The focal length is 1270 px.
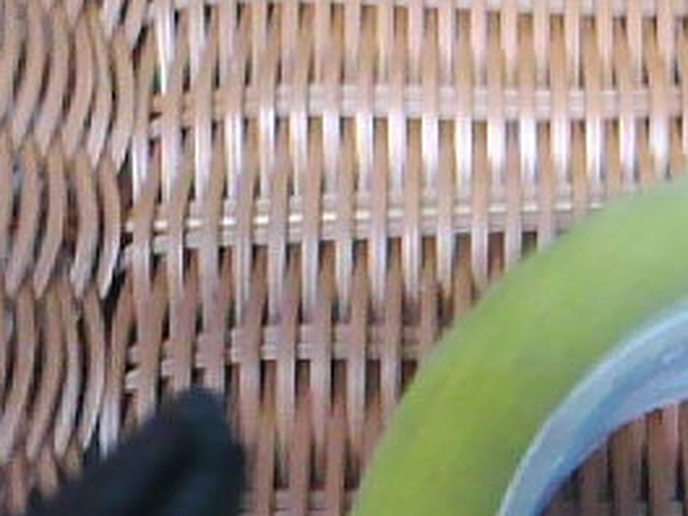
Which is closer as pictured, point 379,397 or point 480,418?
point 480,418

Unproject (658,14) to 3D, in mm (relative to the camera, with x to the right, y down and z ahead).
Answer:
(54, -42, 214)

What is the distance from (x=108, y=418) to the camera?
19.6 centimetres

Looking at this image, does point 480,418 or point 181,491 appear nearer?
point 181,491

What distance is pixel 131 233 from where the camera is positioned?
20.6 centimetres

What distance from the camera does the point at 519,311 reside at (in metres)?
0.143

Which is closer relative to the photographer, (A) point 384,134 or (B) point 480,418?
(B) point 480,418

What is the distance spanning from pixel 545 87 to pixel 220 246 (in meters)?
0.060

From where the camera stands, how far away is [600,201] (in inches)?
8.00

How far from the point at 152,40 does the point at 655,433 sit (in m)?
0.104

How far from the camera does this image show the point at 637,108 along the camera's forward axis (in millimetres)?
209

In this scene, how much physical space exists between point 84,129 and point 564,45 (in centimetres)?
7.9

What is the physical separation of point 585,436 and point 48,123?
0.096 meters

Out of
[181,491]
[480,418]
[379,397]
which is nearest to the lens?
[181,491]

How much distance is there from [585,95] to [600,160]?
0.040 ft

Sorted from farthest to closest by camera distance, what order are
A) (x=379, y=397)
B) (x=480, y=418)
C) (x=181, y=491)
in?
1. (x=379, y=397)
2. (x=480, y=418)
3. (x=181, y=491)

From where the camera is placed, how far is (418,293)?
20.1 cm

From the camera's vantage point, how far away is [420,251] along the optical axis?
0.665 feet

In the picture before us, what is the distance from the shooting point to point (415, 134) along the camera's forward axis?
0.211 m

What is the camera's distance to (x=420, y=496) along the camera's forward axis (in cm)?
13.7

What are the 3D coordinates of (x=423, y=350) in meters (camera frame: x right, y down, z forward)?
(0.012, 0.014, 0.198)

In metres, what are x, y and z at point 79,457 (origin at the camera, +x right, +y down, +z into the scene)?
(-0.038, 0.029, 0.194)

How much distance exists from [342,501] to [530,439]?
0.198 ft
